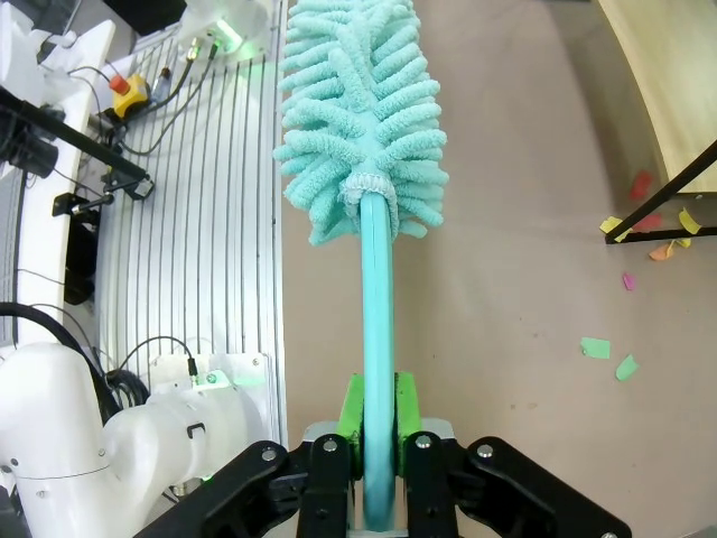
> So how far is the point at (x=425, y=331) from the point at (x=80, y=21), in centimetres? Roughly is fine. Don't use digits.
three hundred forty-eight centimetres
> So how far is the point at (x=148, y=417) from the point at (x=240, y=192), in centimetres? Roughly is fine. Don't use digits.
forty-two centimetres
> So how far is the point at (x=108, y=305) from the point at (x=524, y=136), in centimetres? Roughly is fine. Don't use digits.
eighty centimetres
